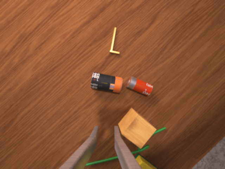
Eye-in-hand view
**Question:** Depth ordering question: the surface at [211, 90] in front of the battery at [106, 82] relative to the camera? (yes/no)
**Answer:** no

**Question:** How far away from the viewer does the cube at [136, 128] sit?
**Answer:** Maybe 225 mm.

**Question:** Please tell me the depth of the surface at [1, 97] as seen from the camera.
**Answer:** About 242 mm from the camera.

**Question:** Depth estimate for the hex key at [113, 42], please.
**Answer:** Close to 251 mm.

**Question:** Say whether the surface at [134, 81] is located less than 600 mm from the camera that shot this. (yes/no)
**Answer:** yes

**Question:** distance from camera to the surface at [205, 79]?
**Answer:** Estimated at 285 mm.

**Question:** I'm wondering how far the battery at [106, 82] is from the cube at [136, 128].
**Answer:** Somewhere around 105 mm.

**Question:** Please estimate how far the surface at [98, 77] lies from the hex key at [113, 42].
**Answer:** 85 mm or so.

